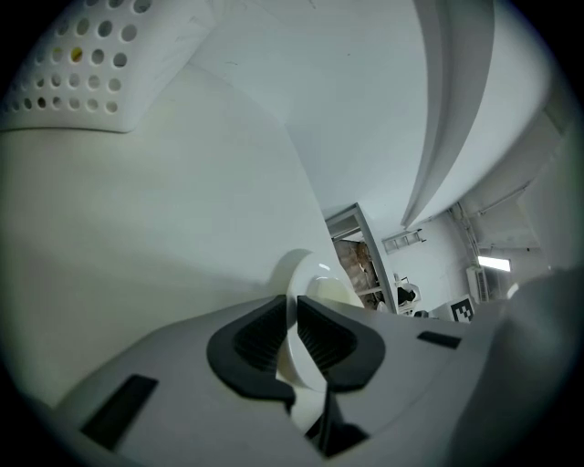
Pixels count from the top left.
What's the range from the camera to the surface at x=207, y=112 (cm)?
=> The surface at x=207, y=112 sits about 13.2 centimetres away.
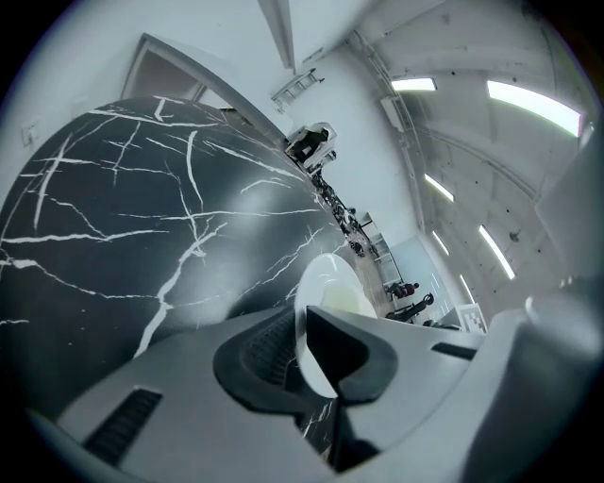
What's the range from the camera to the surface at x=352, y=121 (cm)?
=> The surface at x=352, y=121 sits about 322.9 centimetres away.
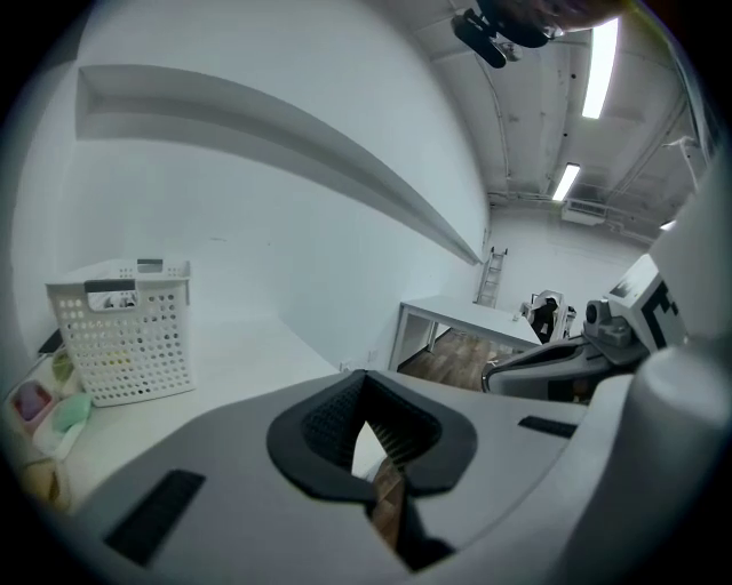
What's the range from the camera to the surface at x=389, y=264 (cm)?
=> The surface at x=389, y=264 sits about 113.2 centimetres away.
